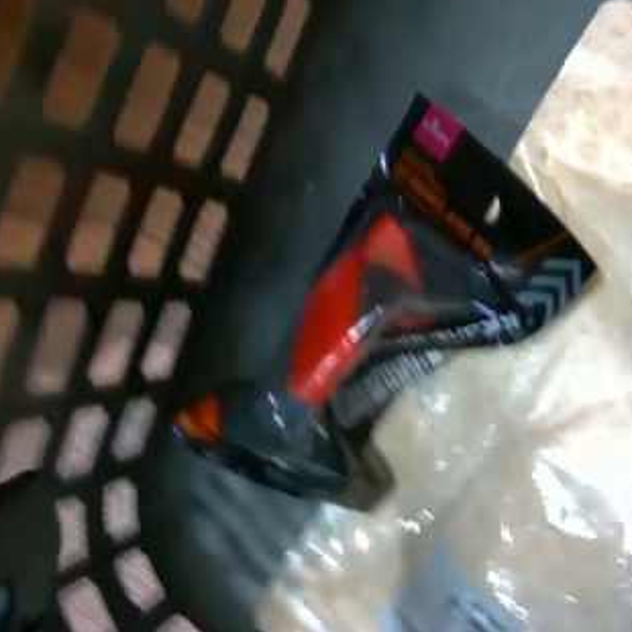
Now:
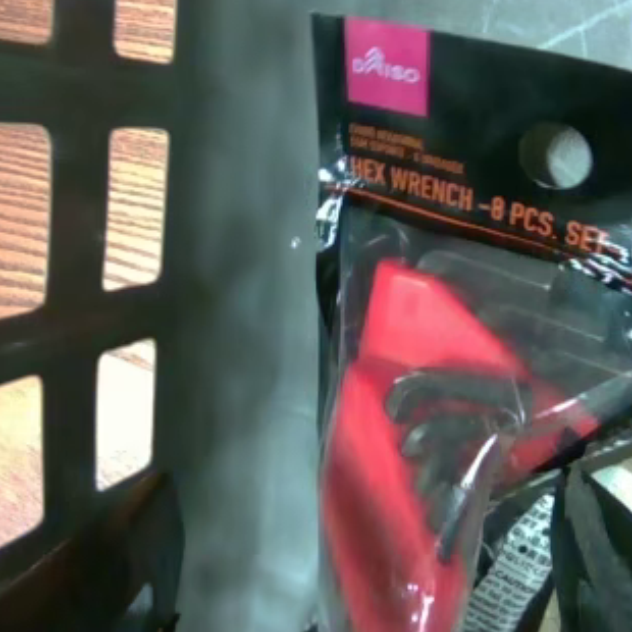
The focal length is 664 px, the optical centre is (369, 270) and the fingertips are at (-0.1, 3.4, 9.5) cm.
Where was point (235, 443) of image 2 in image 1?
[243, 291]
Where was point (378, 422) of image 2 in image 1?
[353, 279]
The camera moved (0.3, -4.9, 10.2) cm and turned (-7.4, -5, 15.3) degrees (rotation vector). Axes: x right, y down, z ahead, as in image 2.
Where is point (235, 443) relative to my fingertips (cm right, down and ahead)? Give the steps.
In image 1: (243, 291)
Lens distortion: small
Corrected for the turn = (243, 291) rotated by (7.4, 5, -15.3) degrees = (300, 231)
Parallax in y = 231 − 443 = -212 px
Pixels from centre = 231 − 270 = -39 px
Depth = (focal length × move down − pixels from centre × move ahead) ÷ parallax = (664 × (-4.9) − (-39) × 10.2) ÷ (-212) = (-3253.6 − (-397.8)) ÷ (-212) = -2855.8 ÷ (-212) = 13.5 cm
Right of the camera = (x − centre x) × depth ÷ focal length = (235 − 369) × 13.5 ÷ 664 = -2.7 cm
Down from the camera = (y − centre y) × depth ÷ focal length = (443 − 270) × 13.5 ÷ 664 = 3.5 cm
From the fingertips = (right, down, depth) − fingertips = (-2.7, 3.5, 13.5) − (-0.1, 3.4, 9.5) = (-2.6, 0.1, 4.0) cm
Between the fingers? no
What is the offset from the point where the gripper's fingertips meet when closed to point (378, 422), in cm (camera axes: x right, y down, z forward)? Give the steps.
In image 1: (353, 279)
Lens distortion: small
Corrected for the turn = (353, 279) rotated by (7.4, 5, -15.3) degrees = (402, 190)
Parallax in y = 190 − 422 = -232 px
Pixels from centre = 190 − 270 = -80 px
Depth = (focal length × move down − pixels from centre × move ahead) ÷ parallax = (664 × (-4.9) − (-80) × 10.2) ÷ (-232) = (-3253.6 − (-816)) ÷ (-232) = -2437.6 ÷ (-232) = 10.5 cm
Right of the camera = (x − centre x) × depth ÷ focal length = (378 − 369) × 10.5 ÷ 664 = 0.1 cm
Down from the camera = (y − centre y) × depth ÷ focal length = (422 − 270) × 10.5 ÷ 664 = 2.4 cm
From the fingertips = (right, down, depth) − fingertips = (0.1, 2.4, 10.5) − (-0.1, 3.4, 9.5) = (0.2, -1.0, 1.0) cm
Between the fingers? maybe
